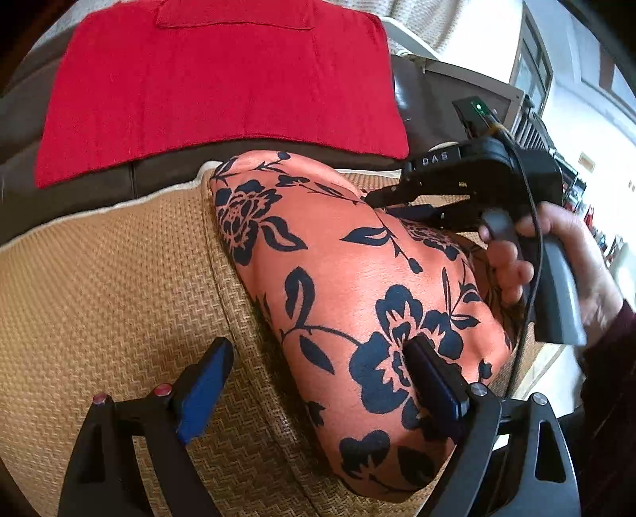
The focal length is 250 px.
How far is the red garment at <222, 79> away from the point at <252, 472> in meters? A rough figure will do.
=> 0.56 metres
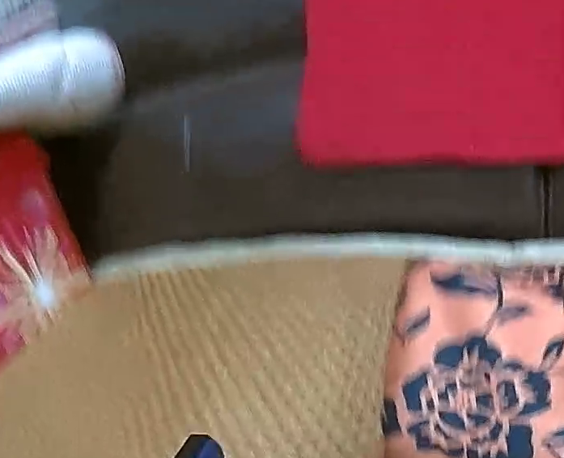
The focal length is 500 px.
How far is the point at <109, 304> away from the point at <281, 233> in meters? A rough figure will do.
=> 0.18 metres
